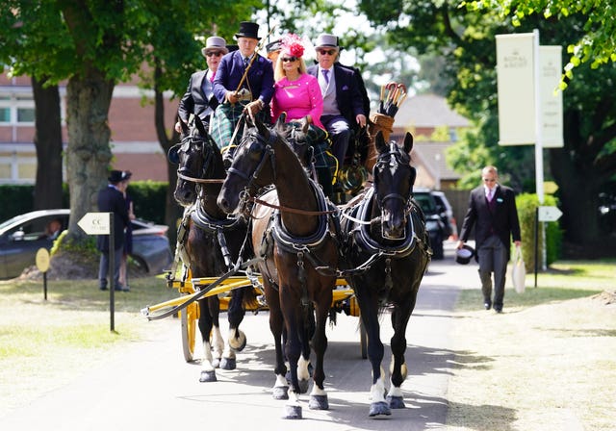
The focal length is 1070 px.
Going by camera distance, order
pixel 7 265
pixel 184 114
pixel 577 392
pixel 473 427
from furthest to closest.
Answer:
pixel 7 265 > pixel 184 114 > pixel 577 392 > pixel 473 427

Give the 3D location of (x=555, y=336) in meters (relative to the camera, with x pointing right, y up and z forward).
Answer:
(3.20, -1.56, 13.86)

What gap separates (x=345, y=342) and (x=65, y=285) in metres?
10.3

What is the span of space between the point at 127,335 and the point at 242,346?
2875 mm

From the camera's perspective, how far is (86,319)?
650 inches

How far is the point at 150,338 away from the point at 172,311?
4.36 meters

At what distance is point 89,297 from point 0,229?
5952 millimetres

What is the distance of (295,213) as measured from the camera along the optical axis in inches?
349

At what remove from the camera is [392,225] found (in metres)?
8.53

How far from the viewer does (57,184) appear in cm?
3075

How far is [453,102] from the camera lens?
35438mm

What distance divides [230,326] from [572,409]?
409 cm

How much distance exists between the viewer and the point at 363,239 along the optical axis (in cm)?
906

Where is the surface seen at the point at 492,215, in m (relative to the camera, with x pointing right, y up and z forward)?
(2.93, -0.01, 17.06)

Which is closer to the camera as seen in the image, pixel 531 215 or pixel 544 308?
pixel 544 308

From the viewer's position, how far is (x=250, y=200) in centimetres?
866

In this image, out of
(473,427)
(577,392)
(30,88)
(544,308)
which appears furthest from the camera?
(30,88)

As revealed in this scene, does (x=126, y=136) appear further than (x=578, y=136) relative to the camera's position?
Yes

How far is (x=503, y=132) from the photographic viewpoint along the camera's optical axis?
1009 inches

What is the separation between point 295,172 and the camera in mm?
8984

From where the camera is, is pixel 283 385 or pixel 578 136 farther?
pixel 578 136

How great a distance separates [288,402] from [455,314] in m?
8.65

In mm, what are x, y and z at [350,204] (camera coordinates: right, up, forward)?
(396, 102, 9906)
